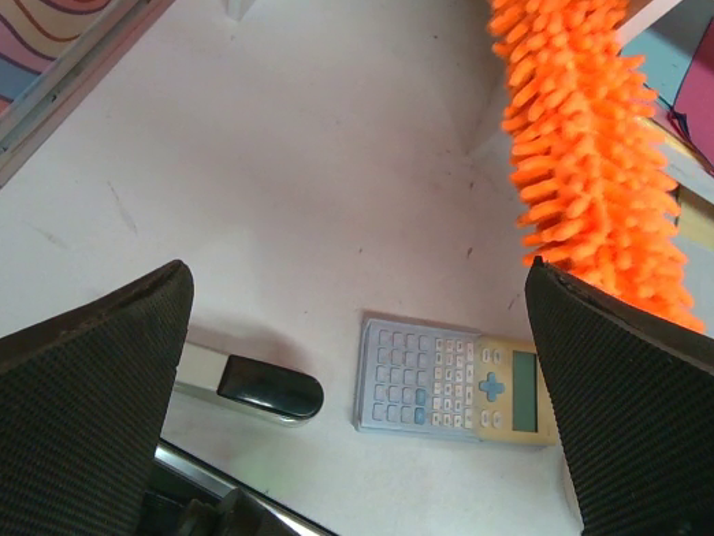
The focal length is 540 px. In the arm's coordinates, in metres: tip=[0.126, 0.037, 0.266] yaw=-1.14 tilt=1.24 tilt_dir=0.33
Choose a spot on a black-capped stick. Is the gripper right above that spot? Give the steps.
Black-capped stick: at (249, 383)
Going straight down, the gripper lands at: (251, 352)
Gap right in the image ~ -0.006 m
Gap up in the image ~ -0.022 m
Image right, in the arm's axes = (cos(yaw), sin(yaw)) = (cos(-1.14), sin(-1.14)) = (0.418, -0.909)
Image up, in the arm's axes = (-sin(yaw), cos(yaw)) = (0.909, 0.418)
Move = gap right * image right + gap up * image up = -0.006 * (0.418, -0.909) + (-0.022) * (0.909, 0.418) = (-0.023, -0.004) m
Target = tip + move = (0.126, 0.037) + (-0.023, -0.004) = (0.103, 0.033) m
Distance to move = sqrt((-0.023)**2 + (-0.004)**2) = 0.023 m
Lined up (within 0.02 m)? 0.023 >= 0.02, so no
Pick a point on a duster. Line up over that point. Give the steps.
Duster: at (584, 112)
Going straight down, the gripper lands at: (251, 352)
Gap right in the image ~ 0.147 m
Gap up in the image ~ 0.115 m
Image right, in the arm's axes = (cos(yaw), sin(yaw)) = (cos(-1.14), sin(-1.14)) = (0.418, -0.909)
Image up, in the arm's axes = (-sin(yaw), cos(yaw)) = (0.909, 0.418)
Move = gap right * image right + gap up * image up = 0.147 * (0.418, -0.909) + 0.115 * (0.909, 0.418) = (0.166, -0.086) m
Target = tip + move = (0.126, 0.037) + (0.166, -0.086) = (0.292, -0.049) m
Distance to move = sqrt(0.166**2 + (-0.086)**2) = 0.187 m
Already lined up (within 0.02 m)? 0.187 >= 0.02, so no
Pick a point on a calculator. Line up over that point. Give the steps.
Calculator: at (460, 380)
Going straight down, the gripper lands at: (251, 352)
Gap right in the image ~ 0.155 m
Gap up in the image ~ -0.017 m
Image right, in the arm's axes = (cos(yaw), sin(yaw)) = (cos(-1.14), sin(-1.14)) = (0.418, -0.909)
Image up, in the arm's axes = (-sin(yaw), cos(yaw)) = (0.909, 0.418)
Move = gap right * image right + gap up * image up = 0.155 * (0.418, -0.909) + (-0.017) * (0.909, 0.418) = (0.049, -0.148) m
Target = tip + move = (0.126, 0.037) + (0.049, -0.148) = (0.175, -0.111) m
Distance to move = sqrt(0.049**2 + (-0.148)**2) = 0.156 m
Already lined up (within 0.02 m)? 0.156 >= 0.02, so no
